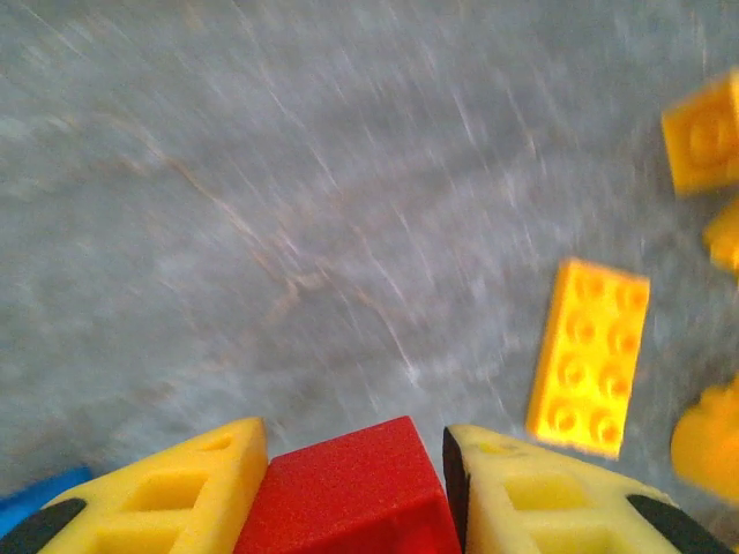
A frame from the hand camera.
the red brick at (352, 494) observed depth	0.072 m
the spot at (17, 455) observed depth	0.148 m
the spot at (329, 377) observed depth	0.160 m
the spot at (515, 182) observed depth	0.173 m
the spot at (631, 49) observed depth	0.182 m
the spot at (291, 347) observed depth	0.159 m
